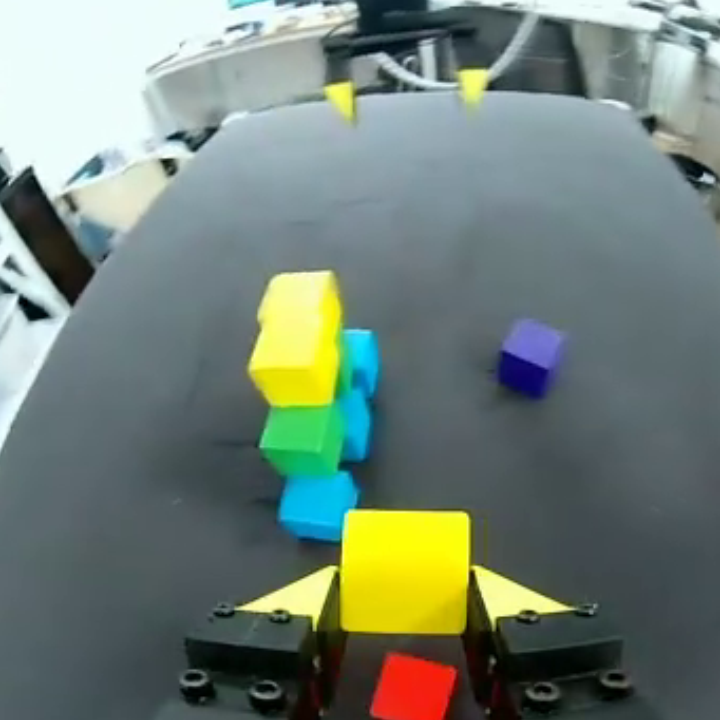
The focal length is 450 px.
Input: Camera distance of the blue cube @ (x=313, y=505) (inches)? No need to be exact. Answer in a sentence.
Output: The camera is 8 in from the blue cube @ (x=313, y=505).
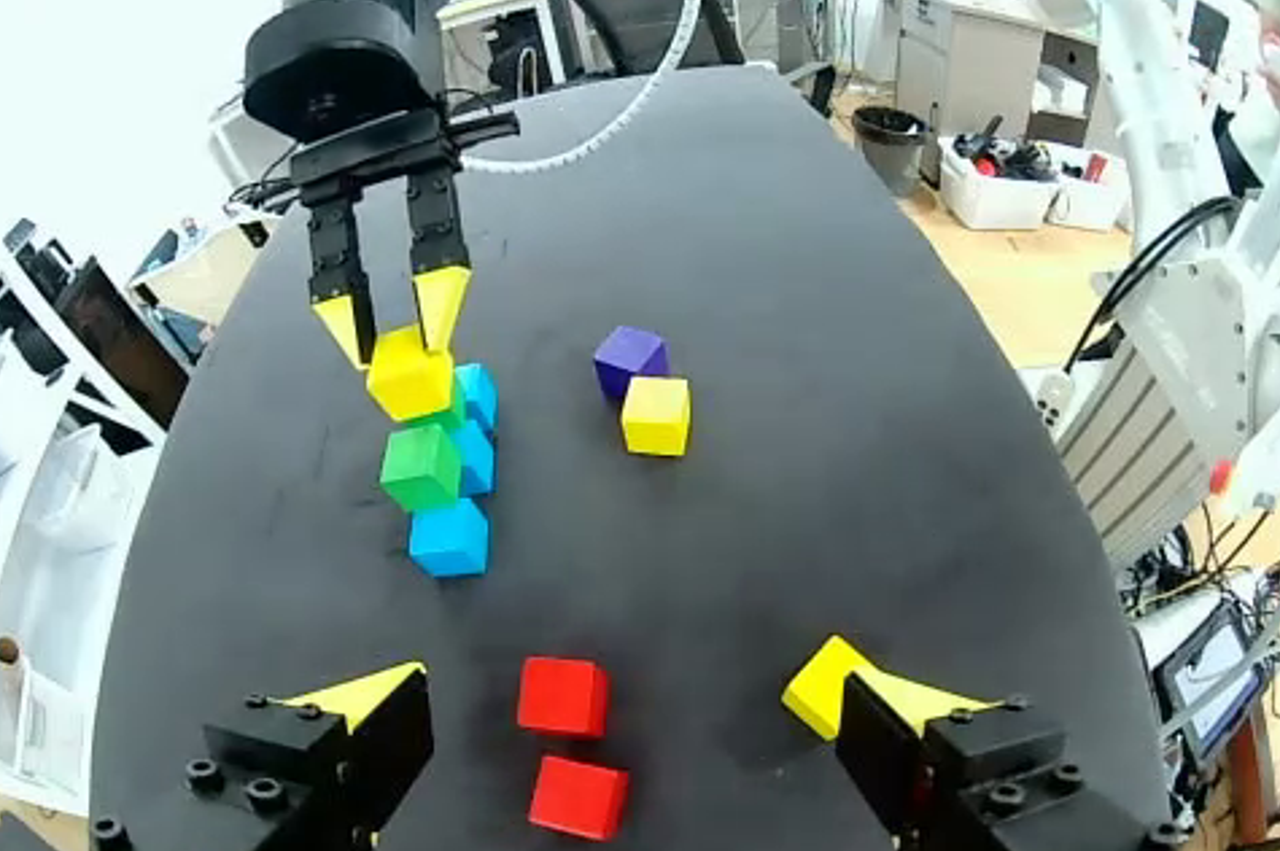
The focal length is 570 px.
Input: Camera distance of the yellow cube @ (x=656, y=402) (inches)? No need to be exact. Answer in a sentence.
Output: The camera is 11 in from the yellow cube @ (x=656, y=402).
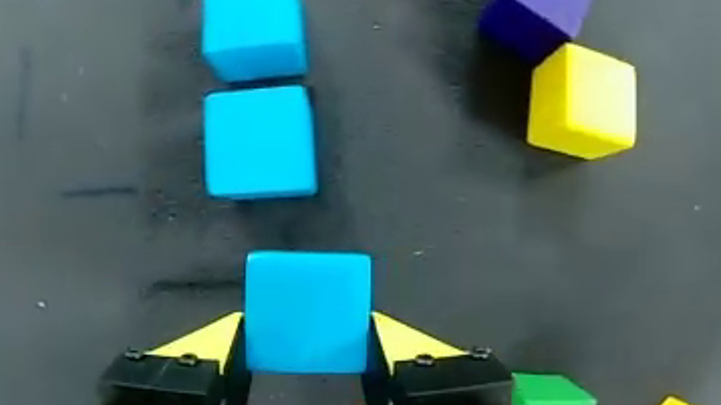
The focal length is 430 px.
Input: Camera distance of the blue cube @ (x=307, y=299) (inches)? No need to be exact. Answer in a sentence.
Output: The camera is 4 in from the blue cube @ (x=307, y=299).
